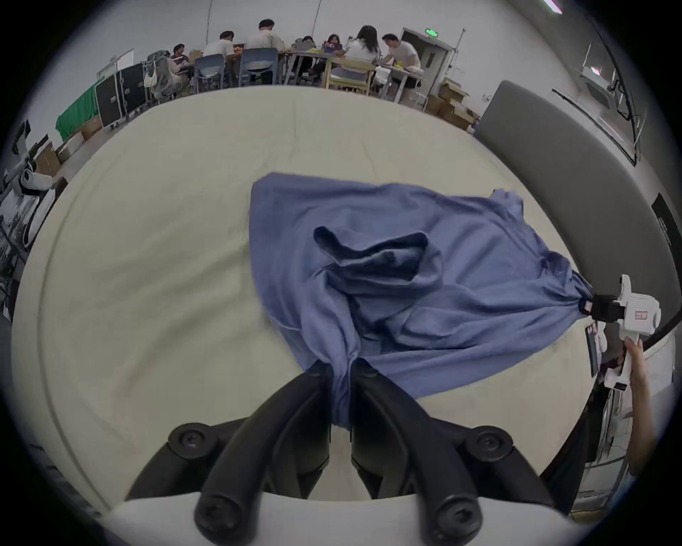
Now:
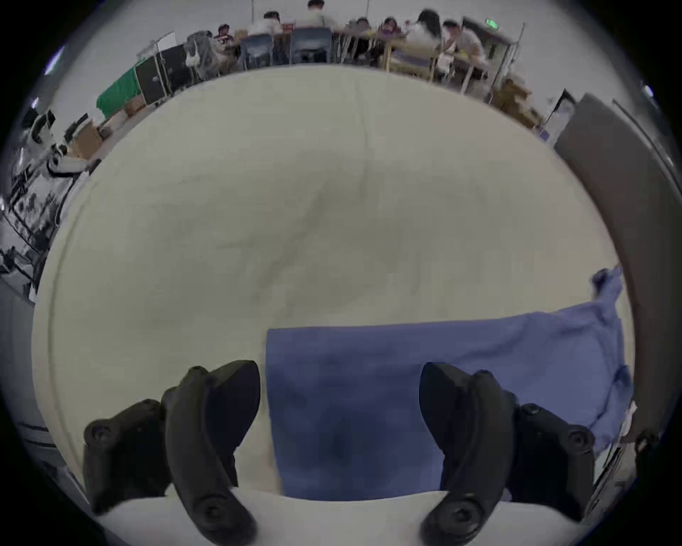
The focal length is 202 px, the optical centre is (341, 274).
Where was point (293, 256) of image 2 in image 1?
[255, 173]
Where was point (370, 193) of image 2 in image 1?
[293, 152]
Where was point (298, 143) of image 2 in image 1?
[255, 136]
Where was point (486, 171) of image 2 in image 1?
[371, 142]
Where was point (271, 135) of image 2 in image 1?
[239, 133]
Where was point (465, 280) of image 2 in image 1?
[342, 178]
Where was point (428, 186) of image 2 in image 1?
[326, 149]
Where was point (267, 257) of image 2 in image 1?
[243, 174]
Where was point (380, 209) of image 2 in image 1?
[298, 157]
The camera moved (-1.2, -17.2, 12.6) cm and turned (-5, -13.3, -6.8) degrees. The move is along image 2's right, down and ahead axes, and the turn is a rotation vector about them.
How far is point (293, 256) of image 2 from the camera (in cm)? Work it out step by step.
Same point in image 1: (255, 173)
Lens distortion: too large to triangulate
Estimated depth ≈ 14.0 cm
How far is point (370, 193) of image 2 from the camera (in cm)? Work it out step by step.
Same point in image 1: (293, 152)
Lens distortion: too large to triangulate
Estimated depth ≈ 17.1 cm
